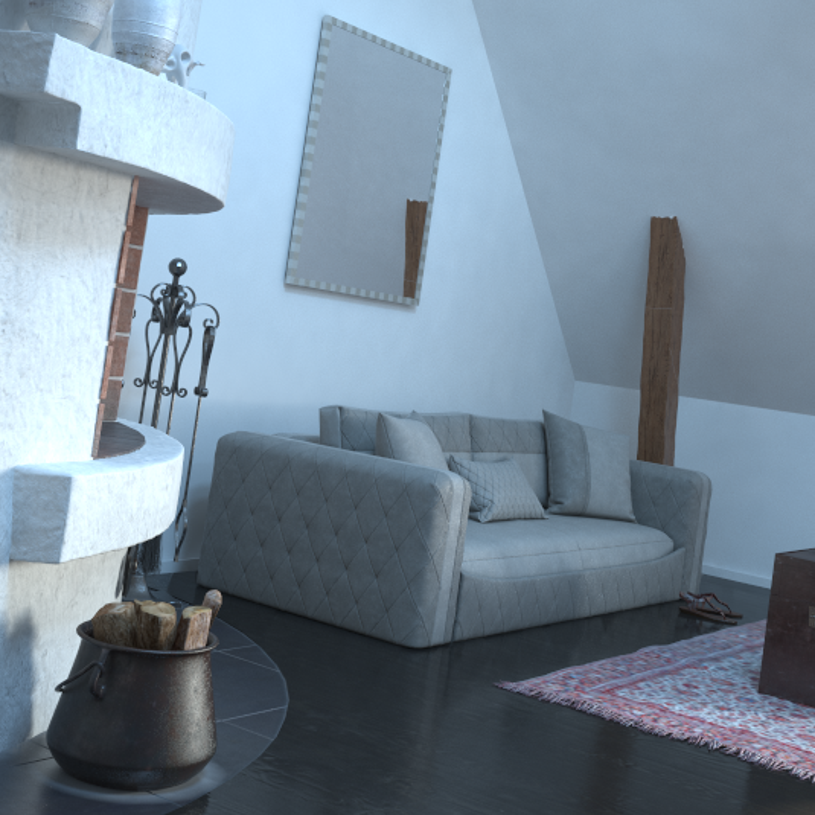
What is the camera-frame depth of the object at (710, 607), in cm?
610.2
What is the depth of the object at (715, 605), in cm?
625.1
